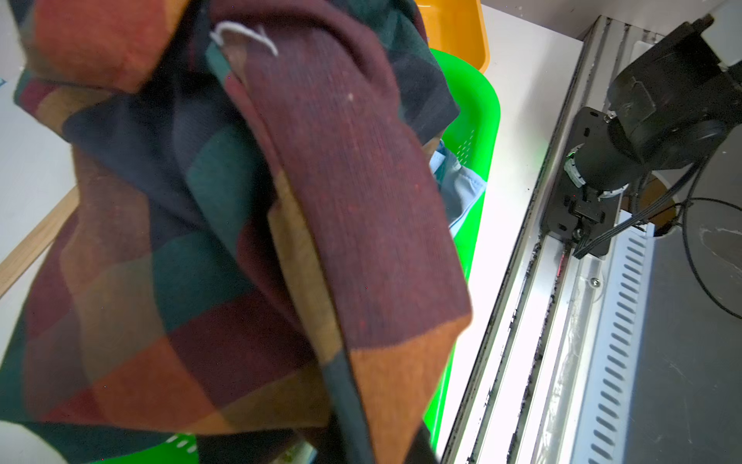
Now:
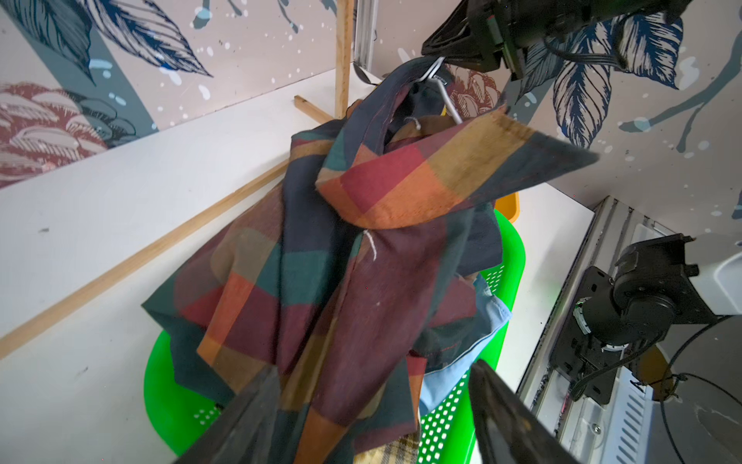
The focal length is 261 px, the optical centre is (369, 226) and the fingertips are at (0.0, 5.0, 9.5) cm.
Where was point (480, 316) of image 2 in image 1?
[449, 196]
